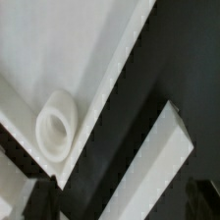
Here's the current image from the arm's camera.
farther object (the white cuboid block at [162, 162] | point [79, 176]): point [79, 176]
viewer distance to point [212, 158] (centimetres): 17
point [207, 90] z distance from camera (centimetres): 16
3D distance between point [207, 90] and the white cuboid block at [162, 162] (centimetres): 6
